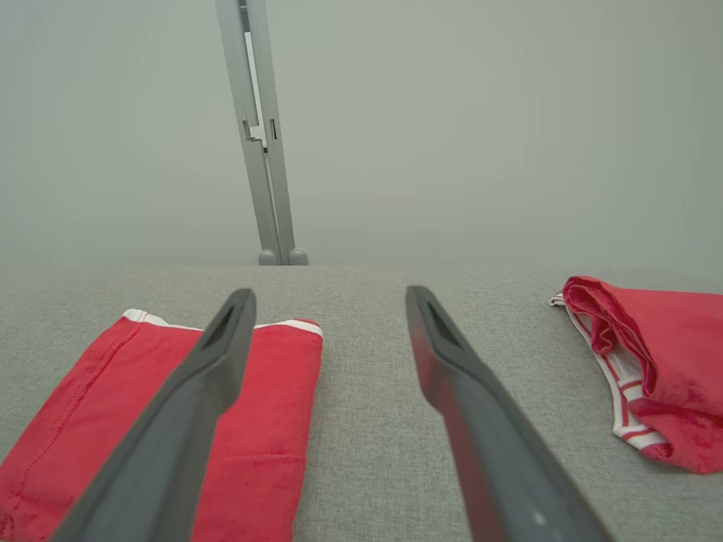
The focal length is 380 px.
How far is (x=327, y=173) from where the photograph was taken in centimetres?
70.8

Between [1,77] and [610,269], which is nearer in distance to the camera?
[610,269]

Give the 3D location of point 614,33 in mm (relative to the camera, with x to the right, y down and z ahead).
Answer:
(380, -358, 592)

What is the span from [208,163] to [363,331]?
544mm

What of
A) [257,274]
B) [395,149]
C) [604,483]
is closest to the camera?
[604,483]

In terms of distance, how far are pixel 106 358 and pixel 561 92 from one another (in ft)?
2.368

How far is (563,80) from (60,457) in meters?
0.768

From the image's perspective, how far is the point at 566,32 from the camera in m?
0.593

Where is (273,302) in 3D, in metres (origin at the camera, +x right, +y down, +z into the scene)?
(-0.090, 0.032, 0.379)

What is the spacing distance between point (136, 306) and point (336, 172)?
1.455 ft

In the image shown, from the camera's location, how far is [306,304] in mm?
375

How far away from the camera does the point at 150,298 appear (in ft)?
1.275

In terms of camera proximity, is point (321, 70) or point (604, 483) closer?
point (604, 483)

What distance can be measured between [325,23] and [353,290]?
45.6 centimetres

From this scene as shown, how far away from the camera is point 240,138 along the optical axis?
68.1cm

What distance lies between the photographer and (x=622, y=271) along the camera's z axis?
45.0 centimetres

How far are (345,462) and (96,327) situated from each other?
0.282 m

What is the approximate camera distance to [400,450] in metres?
0.234

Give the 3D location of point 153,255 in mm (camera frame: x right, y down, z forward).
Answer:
(-473, -34, 807)

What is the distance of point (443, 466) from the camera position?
225 millimetres

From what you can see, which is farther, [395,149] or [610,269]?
[395,149]

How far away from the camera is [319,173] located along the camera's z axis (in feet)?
2.324

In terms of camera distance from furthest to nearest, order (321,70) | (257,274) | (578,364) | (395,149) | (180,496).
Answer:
(395,149) > (321,70) > (257,274) > (578,364) > (180,496)
